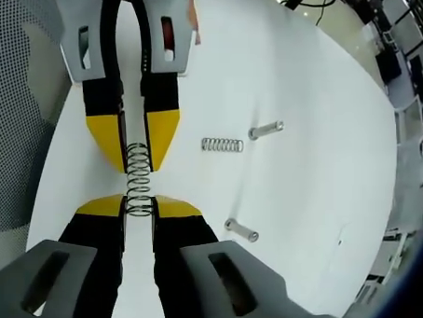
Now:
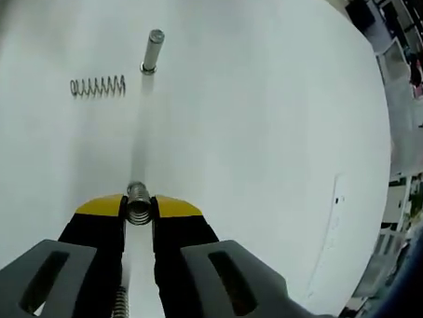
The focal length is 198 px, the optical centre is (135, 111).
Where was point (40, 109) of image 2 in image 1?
[171, 155]
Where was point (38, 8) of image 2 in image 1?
hidden
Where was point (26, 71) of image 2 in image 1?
hidden
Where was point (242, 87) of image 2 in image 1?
[302, 155]
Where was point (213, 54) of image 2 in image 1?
[290, 128]
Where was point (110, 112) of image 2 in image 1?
[225, 166]
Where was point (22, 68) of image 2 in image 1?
hidden
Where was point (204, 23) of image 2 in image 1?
[288, 100]
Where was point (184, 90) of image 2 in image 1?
[271, 155]
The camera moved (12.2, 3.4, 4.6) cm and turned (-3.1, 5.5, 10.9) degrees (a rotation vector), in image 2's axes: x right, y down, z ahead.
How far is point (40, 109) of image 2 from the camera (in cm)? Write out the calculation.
Same point in image 1: (171, 155)
Lens distortion: too large to triangulate
Depth by eye ≈ 18.0 cm
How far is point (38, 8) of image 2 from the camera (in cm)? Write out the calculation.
Same point in image 1: hidden, so can't triangulate
Depth by eye ≈ 20.9 cm
